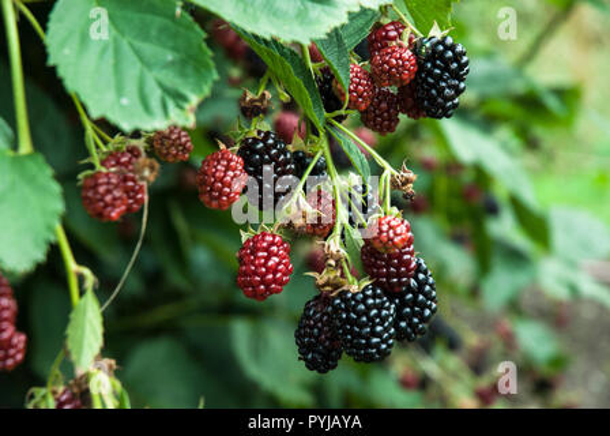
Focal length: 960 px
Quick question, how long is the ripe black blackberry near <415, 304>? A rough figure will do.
About 0.02m
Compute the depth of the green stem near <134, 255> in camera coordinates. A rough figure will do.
About 0.30m
